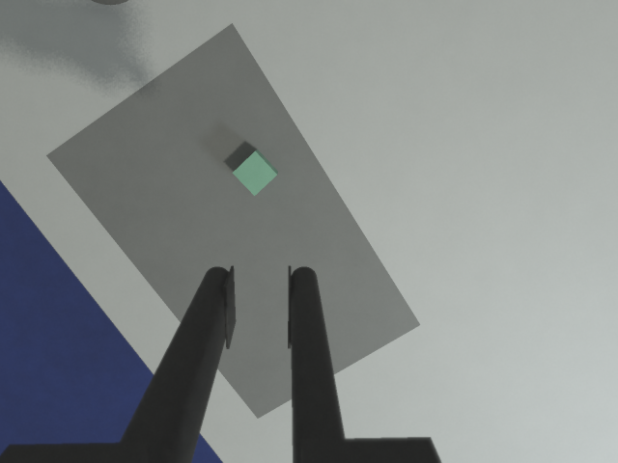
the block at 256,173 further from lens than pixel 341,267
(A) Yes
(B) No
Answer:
(B)
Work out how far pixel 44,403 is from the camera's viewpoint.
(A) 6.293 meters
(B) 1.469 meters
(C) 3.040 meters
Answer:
(B)
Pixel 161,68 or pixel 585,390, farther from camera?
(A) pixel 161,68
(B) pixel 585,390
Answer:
(B)
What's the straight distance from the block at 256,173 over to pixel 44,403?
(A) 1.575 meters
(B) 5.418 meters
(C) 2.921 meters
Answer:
(A)
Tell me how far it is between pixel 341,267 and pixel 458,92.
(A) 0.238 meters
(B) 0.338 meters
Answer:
(A)
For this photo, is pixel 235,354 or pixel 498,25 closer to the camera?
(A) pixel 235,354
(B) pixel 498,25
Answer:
(B)
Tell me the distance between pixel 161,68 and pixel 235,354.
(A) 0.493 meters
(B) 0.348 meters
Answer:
(B)
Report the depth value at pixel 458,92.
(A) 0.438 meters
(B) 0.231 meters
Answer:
(A)
